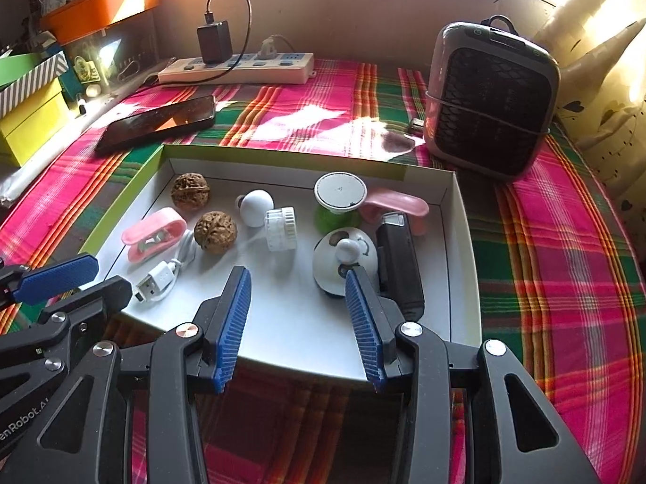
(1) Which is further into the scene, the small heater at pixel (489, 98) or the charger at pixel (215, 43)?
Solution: charger
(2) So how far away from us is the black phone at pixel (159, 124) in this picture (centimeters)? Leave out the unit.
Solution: 31.1
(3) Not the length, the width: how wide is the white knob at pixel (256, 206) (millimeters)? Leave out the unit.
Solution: 24
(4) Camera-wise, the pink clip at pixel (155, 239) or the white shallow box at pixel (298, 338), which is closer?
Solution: white shallow box
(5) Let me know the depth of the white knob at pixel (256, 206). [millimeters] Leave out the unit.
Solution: 192
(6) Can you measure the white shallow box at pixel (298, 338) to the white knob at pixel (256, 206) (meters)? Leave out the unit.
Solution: 0.089
